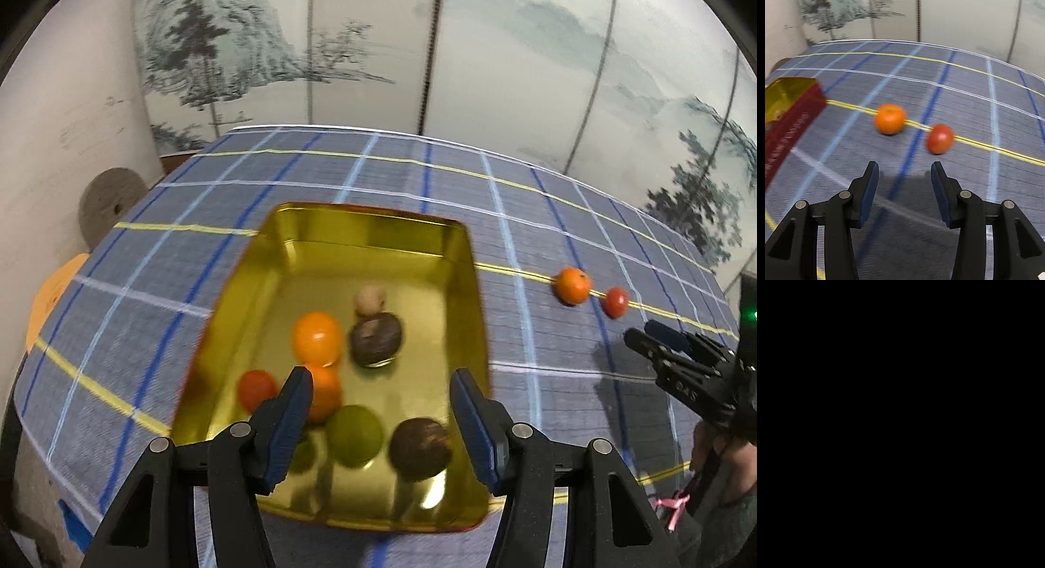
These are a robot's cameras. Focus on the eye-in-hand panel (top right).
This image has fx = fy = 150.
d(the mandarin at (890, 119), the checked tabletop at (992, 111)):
16 cm
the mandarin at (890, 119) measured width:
4 cm
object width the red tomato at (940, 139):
3 cm
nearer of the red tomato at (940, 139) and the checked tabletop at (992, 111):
The red tomato
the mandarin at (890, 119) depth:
18 cm
